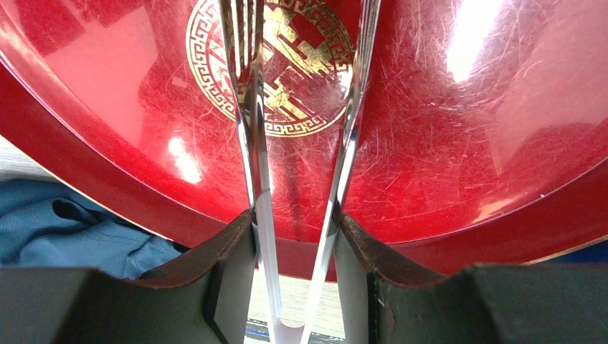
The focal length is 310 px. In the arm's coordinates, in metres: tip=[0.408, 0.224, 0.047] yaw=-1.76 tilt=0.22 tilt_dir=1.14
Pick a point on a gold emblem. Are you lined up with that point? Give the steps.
Gold emblem: pixel (287, 64)
Going straight down, the gripper lands at: (306, 170)
Gap right in the picture: about -0.007 m
Gap up in the picture: about 0.062 m
Picture right, in the arm's axes = (cos(yaw), sin(yaw)) = (cos(-1.76), sin(-1.76)) = (-0.188, -0.982)
Picture up, in the arm's axes = (-sin(yaw), cos(yaw)) = (0.982, -0.188)
Move = gap right * picture right + gap up * picture up = -0.007 * (-0.188, -0.982) + 0.062 * (0.982, -0.188) = (0.062, -0.005) m
New position = tip + move = (0.408, 0.224) + (0.062, -0.005) = (0.470, 0.219) m
Distance to move = sqrt(0.062^2 + (-0.005)^2) = 0.062 m
Lined up (within 0.02 m)? 0.062 >= 0.02, so no
